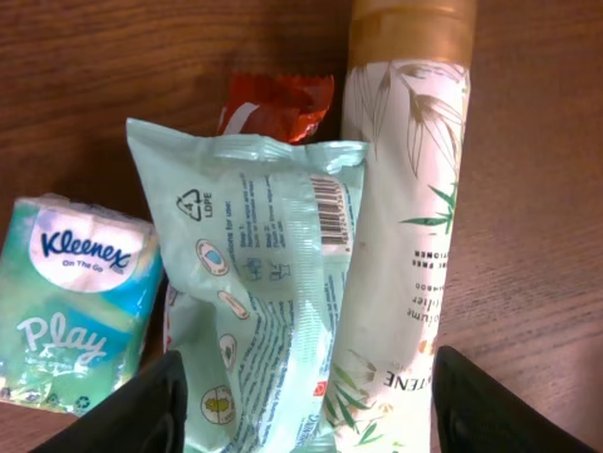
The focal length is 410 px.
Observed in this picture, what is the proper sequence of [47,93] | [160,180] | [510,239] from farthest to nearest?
[510,239] → [47,93] → [160,180]

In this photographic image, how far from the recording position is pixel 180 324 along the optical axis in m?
0.134

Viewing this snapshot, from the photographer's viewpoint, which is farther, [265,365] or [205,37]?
[205,37]

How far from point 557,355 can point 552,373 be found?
0.011 metres

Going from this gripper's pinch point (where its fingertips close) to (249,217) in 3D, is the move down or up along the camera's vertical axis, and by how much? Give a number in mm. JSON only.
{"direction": "up", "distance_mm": 37}

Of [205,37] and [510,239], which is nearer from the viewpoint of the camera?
[205,37]

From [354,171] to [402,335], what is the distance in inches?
2.52

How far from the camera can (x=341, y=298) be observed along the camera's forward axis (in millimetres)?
135

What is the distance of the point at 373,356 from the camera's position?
157 mm

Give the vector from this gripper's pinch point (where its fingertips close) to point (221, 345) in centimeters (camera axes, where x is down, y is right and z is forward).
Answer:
(0.3, -2.6, 3.1)

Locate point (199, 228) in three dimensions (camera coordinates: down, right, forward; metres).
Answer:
(0.001, -0.031, 0.125)

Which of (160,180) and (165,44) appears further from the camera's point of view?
(165,44)

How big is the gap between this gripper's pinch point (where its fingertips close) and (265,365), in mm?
32

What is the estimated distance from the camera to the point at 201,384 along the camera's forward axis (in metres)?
0.128

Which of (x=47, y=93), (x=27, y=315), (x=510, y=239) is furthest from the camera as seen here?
(x=510, y=239)

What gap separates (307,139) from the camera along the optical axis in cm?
16.1

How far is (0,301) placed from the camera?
0.470ft

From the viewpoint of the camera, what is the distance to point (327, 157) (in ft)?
0.472

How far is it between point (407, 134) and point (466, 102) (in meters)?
0.029

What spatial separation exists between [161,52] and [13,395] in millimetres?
144

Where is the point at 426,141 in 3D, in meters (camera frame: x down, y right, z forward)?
(-0.030, 0.045, 0.144)

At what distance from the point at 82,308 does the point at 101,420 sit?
3.65 inches

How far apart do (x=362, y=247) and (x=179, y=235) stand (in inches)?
2.58

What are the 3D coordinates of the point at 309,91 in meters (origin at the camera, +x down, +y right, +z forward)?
(-0.054, 0.003, 0.162)

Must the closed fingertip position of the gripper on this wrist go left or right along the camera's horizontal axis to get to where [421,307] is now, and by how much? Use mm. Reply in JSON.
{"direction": "right", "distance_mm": 43}

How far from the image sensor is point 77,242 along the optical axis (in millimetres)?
145

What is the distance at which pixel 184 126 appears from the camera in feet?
0.583
